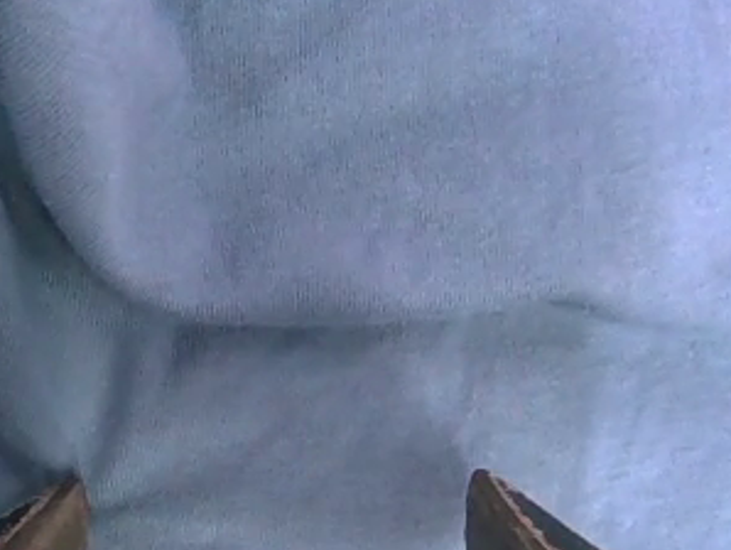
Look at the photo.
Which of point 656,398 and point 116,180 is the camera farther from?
Point 656,398.
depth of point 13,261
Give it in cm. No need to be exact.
12 centimeters.
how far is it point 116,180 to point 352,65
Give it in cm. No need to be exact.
4 centimeters.
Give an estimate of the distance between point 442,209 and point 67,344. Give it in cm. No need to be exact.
5 centimeters.
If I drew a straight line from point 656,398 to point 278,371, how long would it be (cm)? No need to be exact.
7 centimeters.
